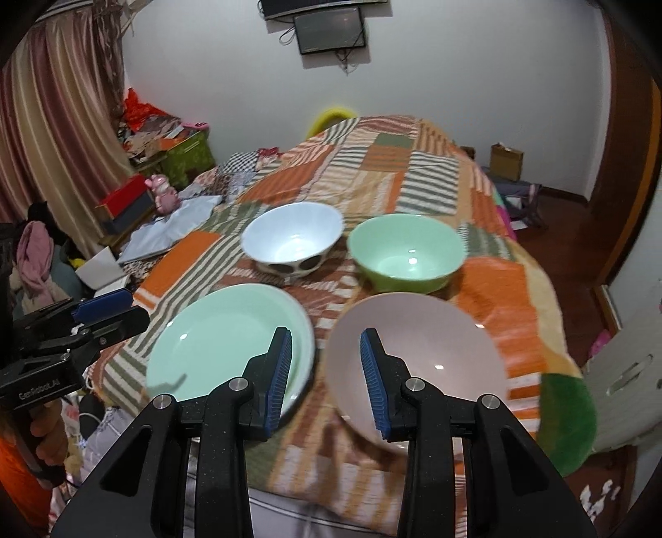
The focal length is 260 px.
Query: Of the pink bowl seen at (418, 360) and the white bowl seen at (292, 240), which lies nearer to the camera? Answer in a sentence.
Result: It's the pink bowl.
Query: Compared with the green bowl seen at (408, 253), is the plate seen at (224, 352) farther from the camera? True or false?
Result: False
Query: What's the depth to pixel (173, 125)? Answer in a sentence.
Result: It's roughly 1488 millimeters from the lens.
Query: depth of pixel (435, 181)
Answer in a sentence.
Result: Pixel (435, 181) sits about 500 millimeters away.
Query: Please determine how far apart pixel (480, 279) and the green bowl seen at (408, 253) are. Tell me briefly.
Result: Just about 112 millimeters.
Query: Camera-to-pixel (118, 237) range? Tell me briefly.
Result: Looks like 920 millimeters.
Query: For the log: distance between the plate seen at (224, 352) and pixel (374, 149)? Tell me briefly.
Result: Approximately 604 millimeters.
Query: how far the white bowl seen at (292, 240) from the pink bowl seen at (418, 360)
Tell me briefly.
Result: Somewhere around 269 millimeters.
